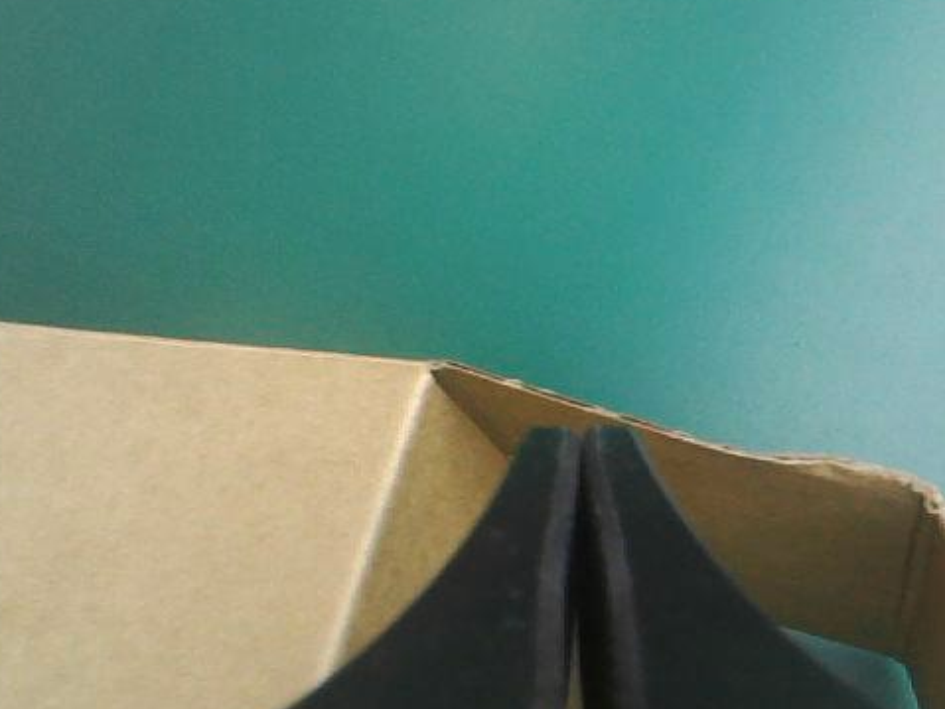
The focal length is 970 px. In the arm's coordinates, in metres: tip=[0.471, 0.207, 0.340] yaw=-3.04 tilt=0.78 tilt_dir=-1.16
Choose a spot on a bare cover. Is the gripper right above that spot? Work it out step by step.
Bare cover: at (533, 50)
Going straight down, the gripper lands at: (766, 579)
Error right in the picture ≈ -0.091 m
Error up in the picture ≈ 0.223 m
Picture right, in the arm's axes = (cos(yaw), sin(yaw)) = (cos(-3.04), sin(-3.04)) = (-0.995, -0.101)
Picture up, in the arm's axes = (-sin(yaw), cos(yaw)) = (0.101, -0.995)
Move = error right * picture right + error up * picture up = -0.091 * (-0.995, -0.101) + 0.223 * (0.101, -0.995) = (0.113, -0.213) m
Target = tip + move = (0.471, 0.207) + (0.113, -0.213) = (0.584, -0.006) m
Length of the move = sqrt(0.113^2 + (-0.213)^2) = 0.241 m
Lined up (within 0.02 m)? 0.241 >= 0.02, so no
